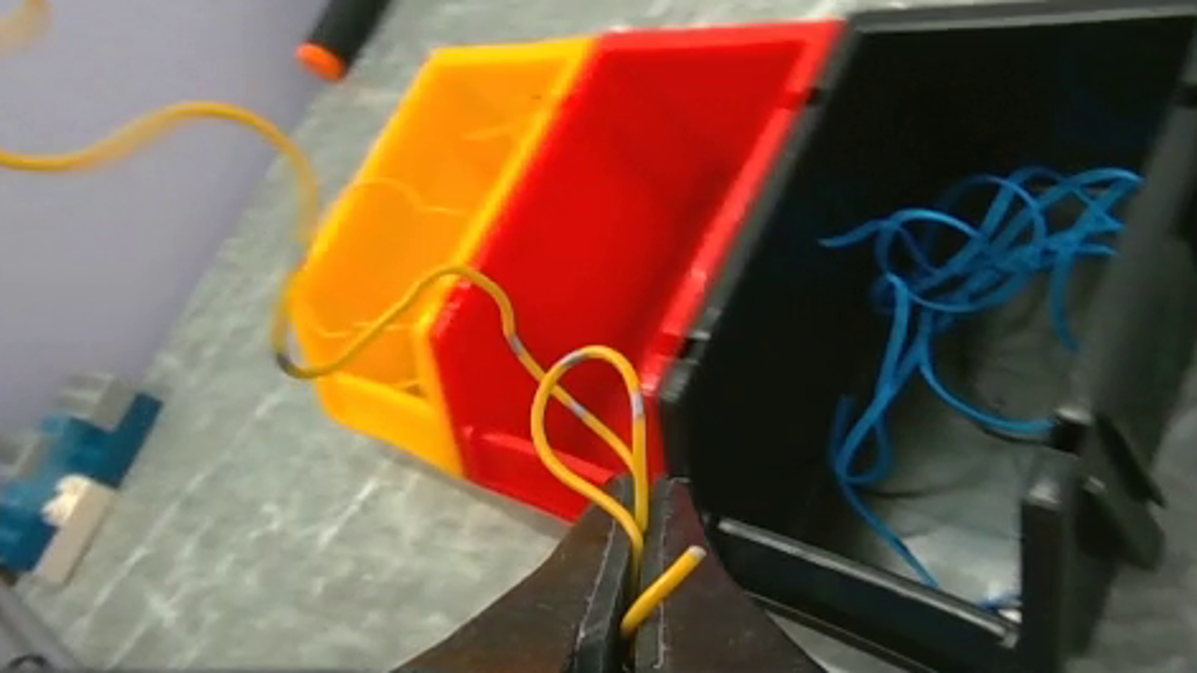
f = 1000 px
### Of the red plastic bin at pixel [616, 229] and the orange cap, which one is farther from the camera?
The orange cap.

### Measure the straight-line distance from the black plastic bin at pixel [931, 97] to the orange cap at pixel [311, 54]. Round it.
About 56 cm.

### What is the real-world size of the black plastic bin at pixel [931, 97] at its longest? Round it.
About 18 cm.

### how wide the black plastic bin at pixel [931, 97] is? Round it.
About 13 cm.

### What depth would a depth sensor at the camera report for the yellow bin at pixel [428, 191]? Round it.
About 46 cm.

